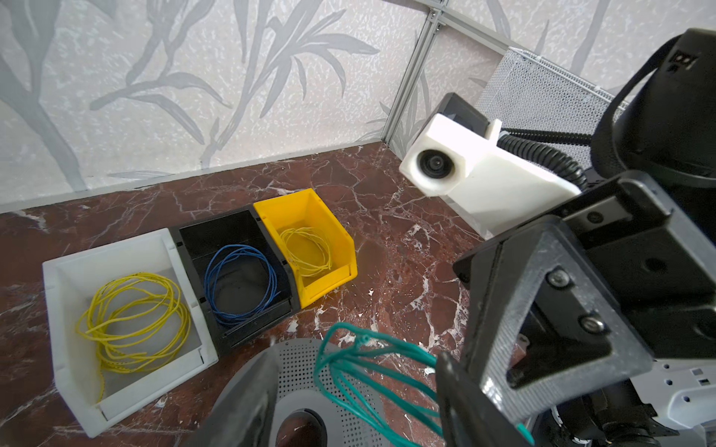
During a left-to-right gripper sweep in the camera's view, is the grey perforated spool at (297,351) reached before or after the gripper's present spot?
Before
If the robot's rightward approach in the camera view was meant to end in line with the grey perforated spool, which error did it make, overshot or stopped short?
Overshot
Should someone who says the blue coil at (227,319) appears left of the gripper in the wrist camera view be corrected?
No
